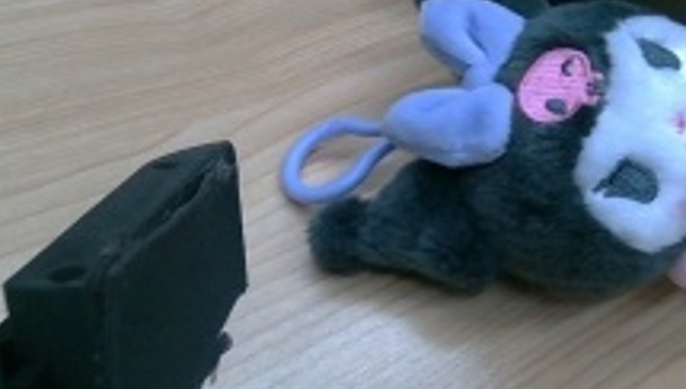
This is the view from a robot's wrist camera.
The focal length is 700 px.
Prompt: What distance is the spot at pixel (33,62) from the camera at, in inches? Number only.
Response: 8.6

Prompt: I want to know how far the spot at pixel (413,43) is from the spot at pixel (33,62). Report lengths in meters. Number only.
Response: 0.115

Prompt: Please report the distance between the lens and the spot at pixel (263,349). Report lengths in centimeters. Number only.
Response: 15.7

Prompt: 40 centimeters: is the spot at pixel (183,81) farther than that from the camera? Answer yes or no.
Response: No

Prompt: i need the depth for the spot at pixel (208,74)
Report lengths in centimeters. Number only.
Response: 21.5

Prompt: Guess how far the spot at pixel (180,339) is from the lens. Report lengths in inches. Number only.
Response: 3.3

